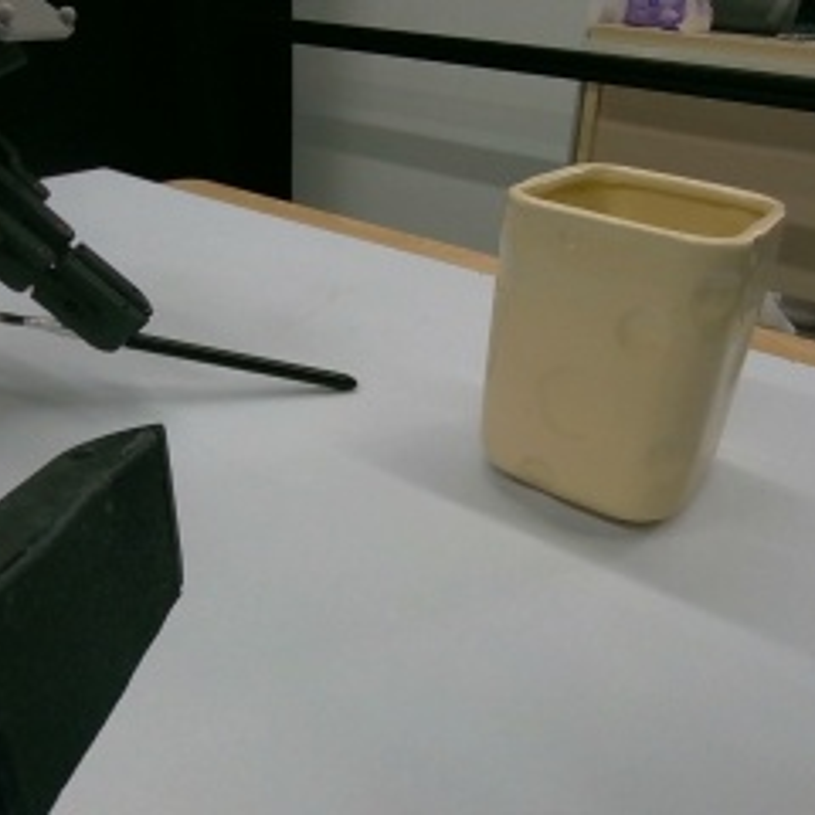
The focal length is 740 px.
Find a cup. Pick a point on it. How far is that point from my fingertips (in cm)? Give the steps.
Where the fingertips would meet: pixel (505, 450), depth ≈ 11.2 cm
Cup: pixel (636, 249), depth ≈ 21.8 cm
Ahead = object depth - fingertip depth = 21.8 - 11.2 = 10.6 cm
Right of the fingertips ≈ 4.7 cm
Down from the fingertips ≈ -5.3 cm
Straight-line distance = √(ahead² + right² + down²) = √(10.6² + 4.7² + (-5.3)²) = 12.7 cm
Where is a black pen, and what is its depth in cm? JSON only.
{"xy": [144, 344], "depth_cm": 32.3}
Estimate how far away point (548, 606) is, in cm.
23.1
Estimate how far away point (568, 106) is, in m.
1.448
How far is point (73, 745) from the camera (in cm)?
6.7
